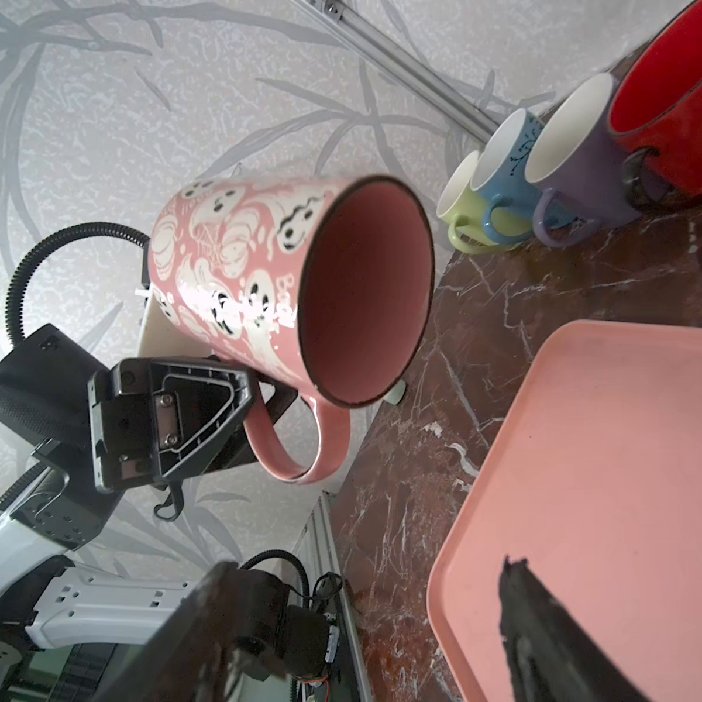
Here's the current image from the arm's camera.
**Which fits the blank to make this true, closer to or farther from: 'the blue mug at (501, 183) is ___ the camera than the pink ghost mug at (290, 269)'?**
farther from

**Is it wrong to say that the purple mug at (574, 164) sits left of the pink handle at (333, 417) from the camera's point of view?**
yes

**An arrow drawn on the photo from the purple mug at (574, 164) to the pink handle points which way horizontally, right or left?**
left

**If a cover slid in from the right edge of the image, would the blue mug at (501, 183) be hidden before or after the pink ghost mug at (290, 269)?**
before

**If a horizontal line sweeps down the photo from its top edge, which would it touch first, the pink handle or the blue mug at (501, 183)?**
the blue mug

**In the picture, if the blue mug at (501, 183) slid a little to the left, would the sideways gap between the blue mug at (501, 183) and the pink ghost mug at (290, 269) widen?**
no

